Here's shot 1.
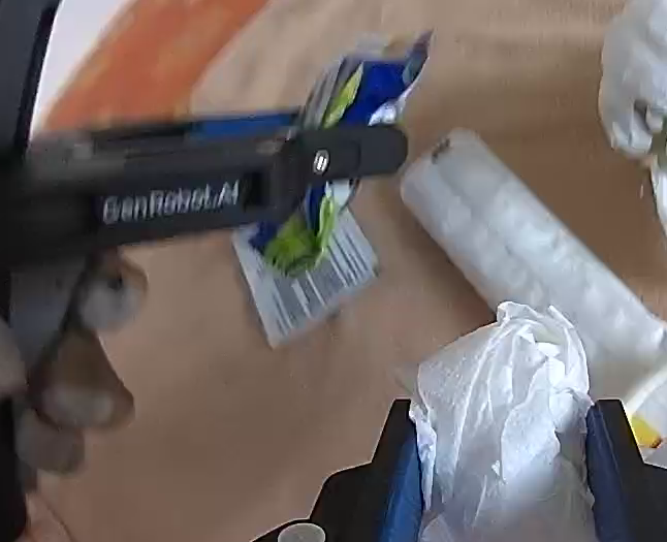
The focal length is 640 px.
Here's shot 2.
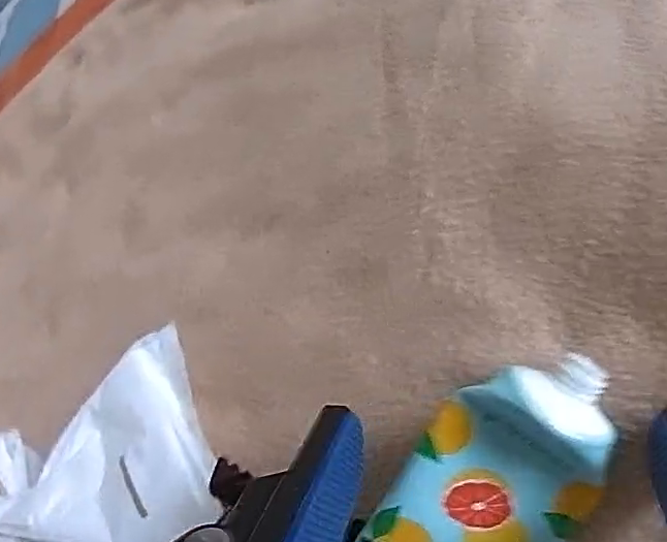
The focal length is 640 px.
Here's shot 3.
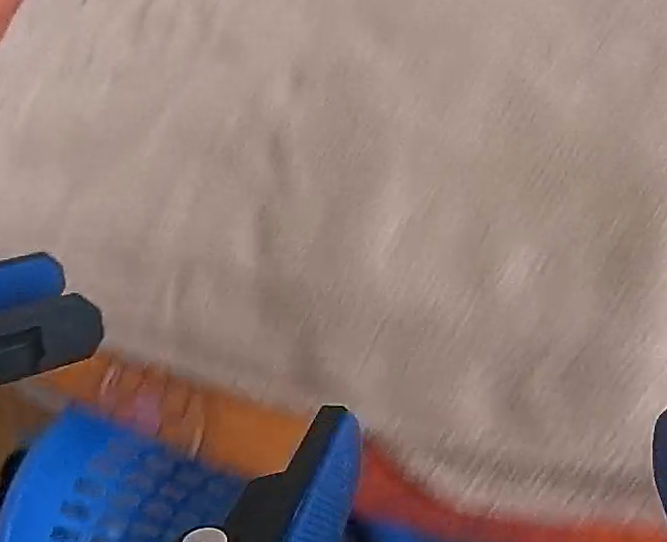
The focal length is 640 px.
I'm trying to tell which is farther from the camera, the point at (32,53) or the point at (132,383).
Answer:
the point at (32,53)
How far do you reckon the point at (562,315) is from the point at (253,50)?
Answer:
18.2 cm
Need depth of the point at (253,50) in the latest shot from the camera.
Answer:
27.5 cm
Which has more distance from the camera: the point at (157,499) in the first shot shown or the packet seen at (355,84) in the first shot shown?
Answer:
the point at (157,499) in the first shot shown
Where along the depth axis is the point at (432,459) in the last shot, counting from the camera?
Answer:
18.0 cm
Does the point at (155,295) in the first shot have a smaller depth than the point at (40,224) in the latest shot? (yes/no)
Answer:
no
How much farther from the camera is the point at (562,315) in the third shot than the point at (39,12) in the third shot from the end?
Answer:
4.2 cm
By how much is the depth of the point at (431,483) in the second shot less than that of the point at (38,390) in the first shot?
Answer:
6.7 cm
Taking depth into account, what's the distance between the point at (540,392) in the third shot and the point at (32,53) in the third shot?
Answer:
37.2 cm
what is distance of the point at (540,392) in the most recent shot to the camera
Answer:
17.2 cm
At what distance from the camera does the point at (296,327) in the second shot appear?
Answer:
16.5 cm
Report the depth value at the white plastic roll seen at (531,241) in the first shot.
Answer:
20.9 cm
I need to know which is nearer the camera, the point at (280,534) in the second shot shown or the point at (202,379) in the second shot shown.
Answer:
the point at (280,534) in the second shot shown
